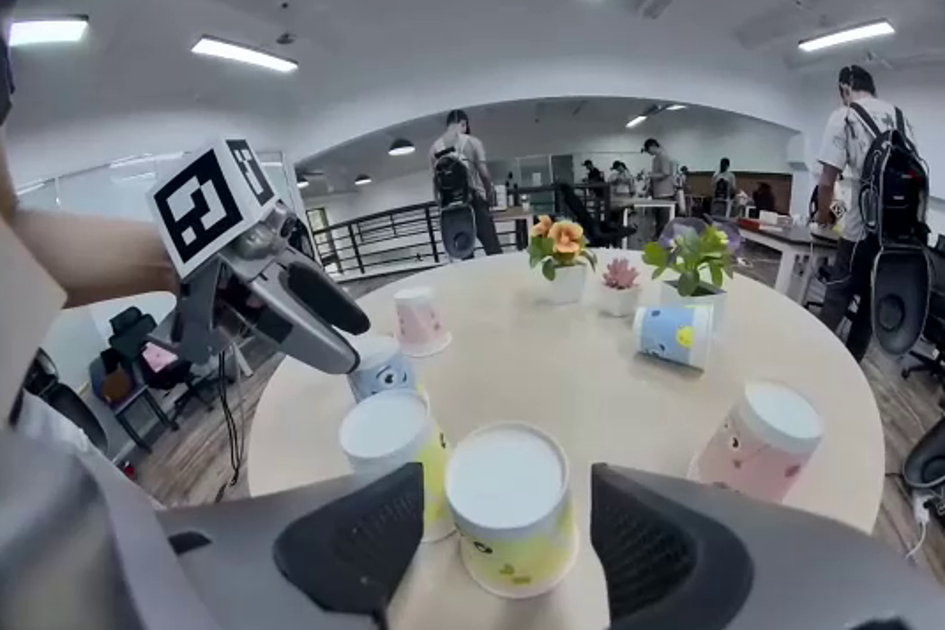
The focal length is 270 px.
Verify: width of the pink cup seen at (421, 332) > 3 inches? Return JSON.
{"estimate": false}
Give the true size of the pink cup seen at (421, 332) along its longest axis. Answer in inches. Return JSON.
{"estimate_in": 3.6}
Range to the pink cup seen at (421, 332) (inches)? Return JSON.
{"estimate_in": 13.5}
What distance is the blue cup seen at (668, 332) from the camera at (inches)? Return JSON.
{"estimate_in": 10.0}
